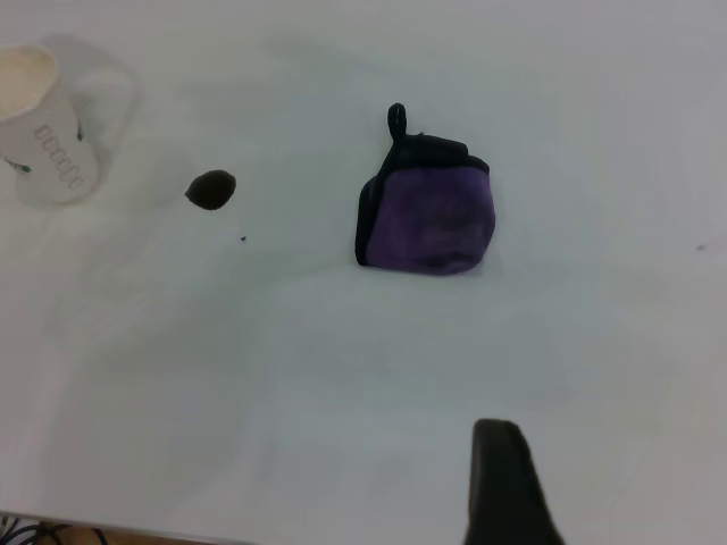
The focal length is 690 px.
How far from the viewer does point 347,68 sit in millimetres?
681

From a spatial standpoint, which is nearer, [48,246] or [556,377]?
[556,377]

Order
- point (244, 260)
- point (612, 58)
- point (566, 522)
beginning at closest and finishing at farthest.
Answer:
point (566, 522), point (244, 260), point (612, 58)

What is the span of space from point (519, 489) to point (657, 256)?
1.635 feet

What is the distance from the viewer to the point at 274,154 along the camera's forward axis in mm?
633

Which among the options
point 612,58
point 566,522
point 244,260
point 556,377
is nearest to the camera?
point 566,522

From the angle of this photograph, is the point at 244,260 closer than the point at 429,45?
Yes

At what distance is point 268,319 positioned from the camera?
546mm

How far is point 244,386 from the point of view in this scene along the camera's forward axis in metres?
0.519

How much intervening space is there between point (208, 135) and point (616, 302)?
390 mm

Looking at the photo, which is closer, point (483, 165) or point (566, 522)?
point (566, 522)

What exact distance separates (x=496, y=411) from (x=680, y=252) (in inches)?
7.84

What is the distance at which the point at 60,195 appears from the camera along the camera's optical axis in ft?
2.026

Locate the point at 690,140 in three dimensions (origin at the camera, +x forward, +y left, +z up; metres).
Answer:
(0.601, -0.287, 0.119)

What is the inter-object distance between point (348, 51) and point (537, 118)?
20.2cm

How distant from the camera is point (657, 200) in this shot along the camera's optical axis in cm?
57.2

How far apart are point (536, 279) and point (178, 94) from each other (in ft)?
1.281

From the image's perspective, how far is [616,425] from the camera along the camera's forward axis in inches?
18.95

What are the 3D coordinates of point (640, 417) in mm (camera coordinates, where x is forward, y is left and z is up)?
(483, -196, -96)

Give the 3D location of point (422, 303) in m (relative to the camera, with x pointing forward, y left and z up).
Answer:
(0.542, -0.051, -0.020)

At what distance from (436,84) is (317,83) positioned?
115mm

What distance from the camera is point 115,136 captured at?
0.661 m

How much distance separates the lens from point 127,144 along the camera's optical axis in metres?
0.655
